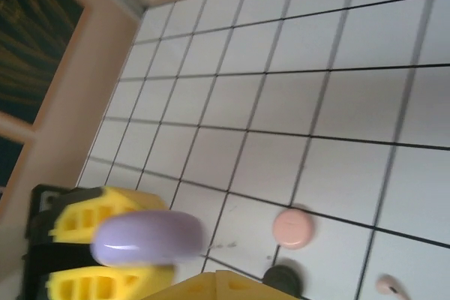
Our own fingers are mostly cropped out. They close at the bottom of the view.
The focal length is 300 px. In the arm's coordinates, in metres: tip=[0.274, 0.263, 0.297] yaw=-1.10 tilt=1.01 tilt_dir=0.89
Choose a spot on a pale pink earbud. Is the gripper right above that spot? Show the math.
Pale pink earbud: pixel (387, 285)
Going straight down, the gripper lands at: (362, 299)
Offset right in the picture ≈ 0.026 m
Offset up in the picture ≈ 0.012 m
Picture right, in the arm's axes = (cos(yaw), sin(yaw)) = (cos(-1.10), sin(-1.10)) = (0.454, -0.891)
Picture up, in the arm's axes = (-sin(yaw), cos(yaw)) = (0.891, 0.454)
Move = offset right × picture right + offset up × picture up = 0.026 × (0.454, -0.891) + 0.012 × (0.891, 0.454) = (0.022, -0.018) m
New position = tip + move = (0.274, 0.263) + (0.022, -0.018) = (0.296, 0.245) m
Length of the move = √(0.022² + (-0.018)²) = 0.028 m
Lined up (within 0.02 m)? 0.028 ≥ 0.02, so no
